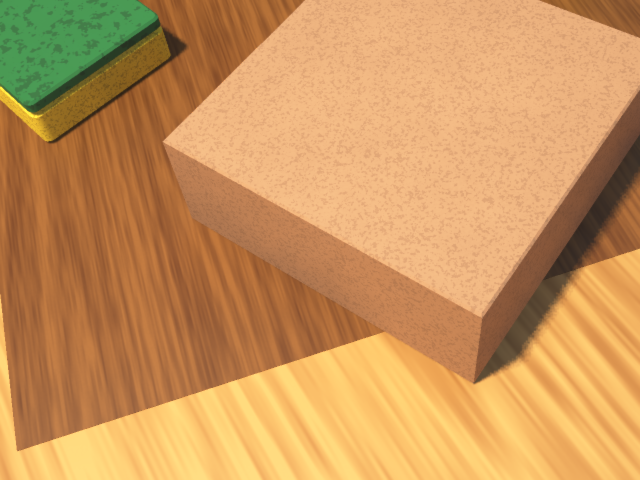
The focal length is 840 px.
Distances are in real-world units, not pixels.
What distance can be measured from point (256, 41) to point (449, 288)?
0.174 m

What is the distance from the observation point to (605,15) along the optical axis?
354 mm

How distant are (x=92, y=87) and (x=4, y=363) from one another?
0.117 meters

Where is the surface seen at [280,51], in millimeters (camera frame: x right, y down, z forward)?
(-14, -66, 296)

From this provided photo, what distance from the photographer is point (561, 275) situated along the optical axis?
0.945 ft

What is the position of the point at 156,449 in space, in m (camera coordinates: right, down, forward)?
(-0.052, 0.066, 0.267)

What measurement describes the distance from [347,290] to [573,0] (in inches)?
6.96

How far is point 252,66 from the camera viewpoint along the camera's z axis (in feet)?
0.961

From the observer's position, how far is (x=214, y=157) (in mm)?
272

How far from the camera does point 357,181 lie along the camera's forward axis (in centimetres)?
26.1

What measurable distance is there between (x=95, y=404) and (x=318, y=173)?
0.106m

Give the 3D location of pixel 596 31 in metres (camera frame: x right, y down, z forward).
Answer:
(0.094, -0.071, 0.286)

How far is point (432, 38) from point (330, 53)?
36 millimetres

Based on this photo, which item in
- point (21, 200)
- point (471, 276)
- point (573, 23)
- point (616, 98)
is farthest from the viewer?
point (21, 200)

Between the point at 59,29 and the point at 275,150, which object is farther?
the point at 59,29

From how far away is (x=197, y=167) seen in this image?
0.277 metres

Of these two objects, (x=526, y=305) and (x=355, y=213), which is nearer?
(x=355, y=213)

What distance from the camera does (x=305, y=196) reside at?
26.0 cm

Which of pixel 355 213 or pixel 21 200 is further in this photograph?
pixel 21 200

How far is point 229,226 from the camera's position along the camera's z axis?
298 mm

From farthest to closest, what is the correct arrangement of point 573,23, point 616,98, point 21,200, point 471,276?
point 21,200
point 573,23
point 616,98
point 471,276

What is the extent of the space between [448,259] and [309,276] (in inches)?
2.37

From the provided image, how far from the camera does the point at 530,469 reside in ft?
0.829
